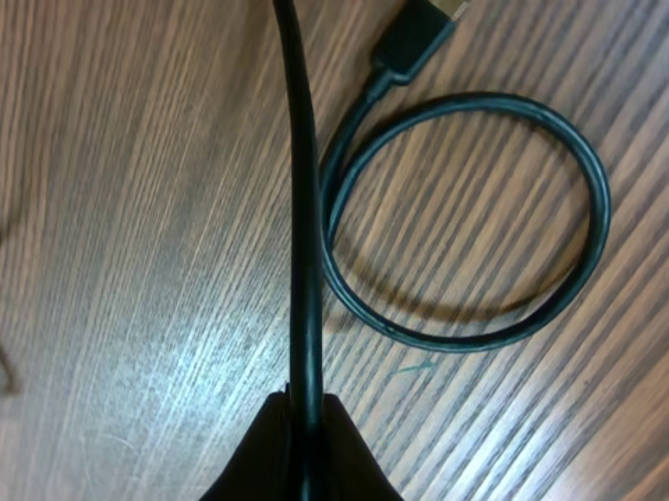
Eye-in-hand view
### depth from camera for the round coil at (466,226)
(in mm) No need to be exact.
~152mm

### If I'm looking through this camera, how far away is the spot at (361,305) (mm)? No need to be exact.
~160mm

### How far is the spot at (570,187) from where the picture was taken (mm)? No need to be exact.
~144mm

### Say the depth of the spot at (95,377). (in mm) No need to be exact.
~198mm

### What distance is the spot at (66,164) from the camera at (mm)? No need to be exact.
~166mm

### How far from the camera would you say the spot at (625,177) is (mm)? No need to be exact.
~140mm

### How far back from the lens is the spot at (505,305) (mm)? No need to be exact.
~159mm

